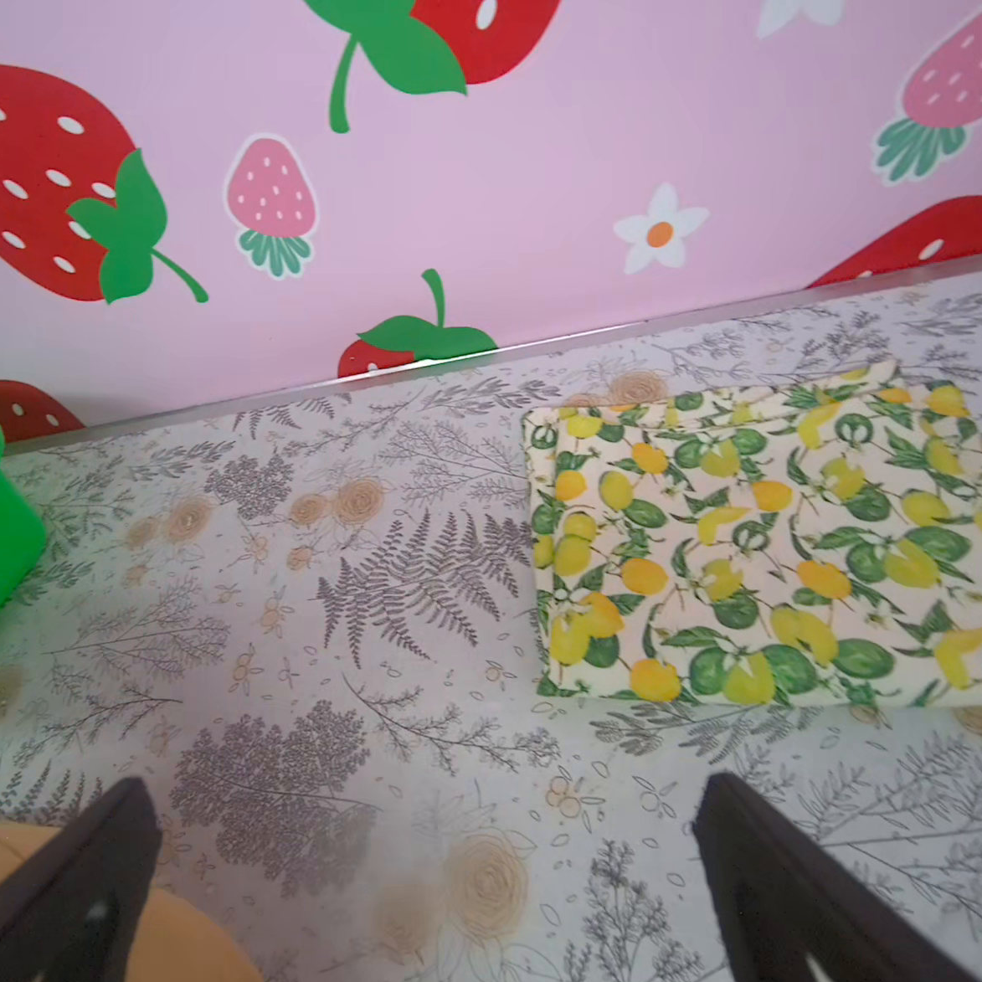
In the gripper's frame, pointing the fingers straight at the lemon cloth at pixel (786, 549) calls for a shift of 7.4 inches to the right and 2.8 inches down.
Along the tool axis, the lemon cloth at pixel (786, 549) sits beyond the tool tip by 7.6 inches.
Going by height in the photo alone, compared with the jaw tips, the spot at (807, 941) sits lower.
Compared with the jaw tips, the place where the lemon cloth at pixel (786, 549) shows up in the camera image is higher.
